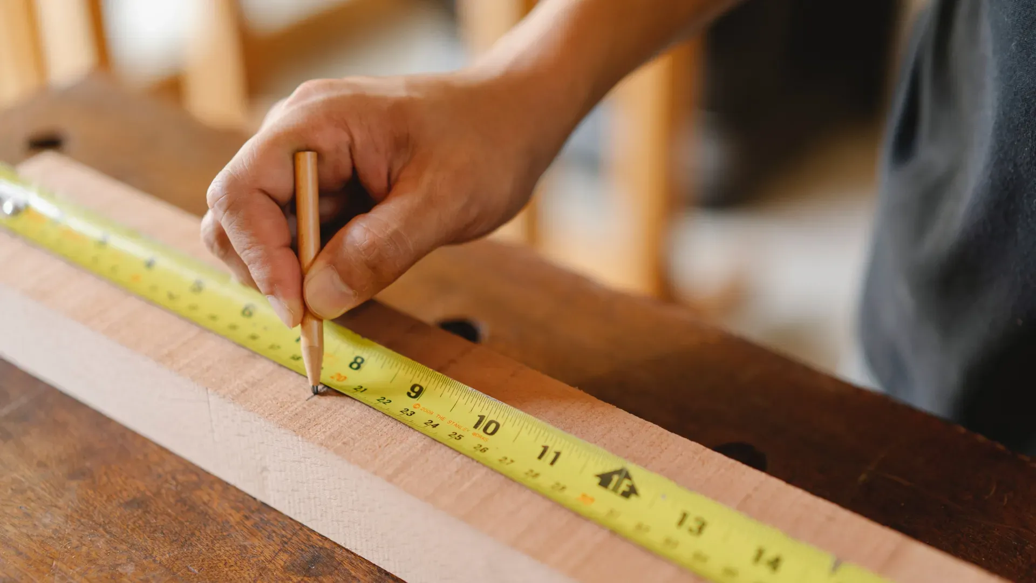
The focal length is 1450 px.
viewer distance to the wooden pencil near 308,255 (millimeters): 521
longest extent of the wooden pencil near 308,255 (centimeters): 8.6
